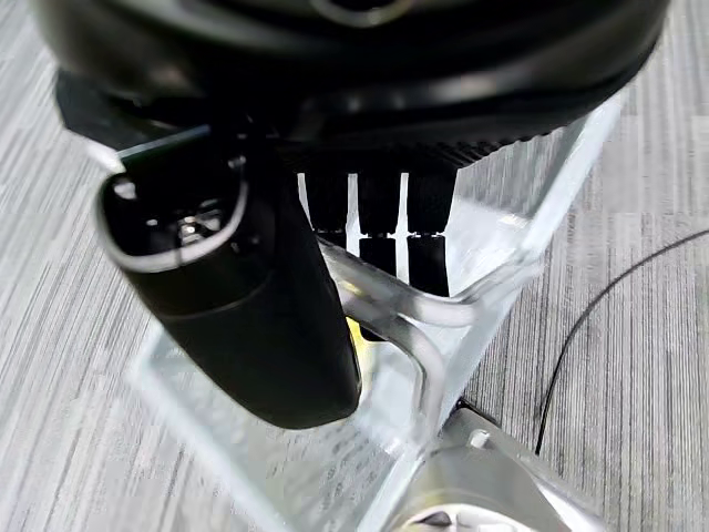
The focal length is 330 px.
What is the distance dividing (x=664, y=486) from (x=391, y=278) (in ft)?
2.00

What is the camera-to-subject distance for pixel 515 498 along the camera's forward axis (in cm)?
26.1

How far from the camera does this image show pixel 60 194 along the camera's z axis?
1.11m

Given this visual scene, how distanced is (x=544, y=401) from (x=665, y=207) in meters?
0.37

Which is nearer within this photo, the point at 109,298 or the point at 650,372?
the point at 650,372

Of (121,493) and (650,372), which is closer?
(650,372)

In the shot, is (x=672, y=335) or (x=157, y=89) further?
(x=672, y=335)

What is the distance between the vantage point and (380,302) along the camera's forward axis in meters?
0.11

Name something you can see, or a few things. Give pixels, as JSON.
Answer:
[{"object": "clear handle bar", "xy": [383, 299]}]

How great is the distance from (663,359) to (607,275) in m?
0.14

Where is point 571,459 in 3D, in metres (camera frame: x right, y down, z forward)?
(0.323, 0.271, 0.492)

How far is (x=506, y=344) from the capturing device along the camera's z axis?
560 millimetres

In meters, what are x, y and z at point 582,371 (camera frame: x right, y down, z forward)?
(0.356, 0.148, 0.517)

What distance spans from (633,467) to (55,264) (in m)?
1.44

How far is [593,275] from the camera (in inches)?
21.55

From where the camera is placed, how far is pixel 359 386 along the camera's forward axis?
8.9 cm

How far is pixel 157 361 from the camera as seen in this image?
0.31 m

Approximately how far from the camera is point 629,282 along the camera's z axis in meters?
0.53
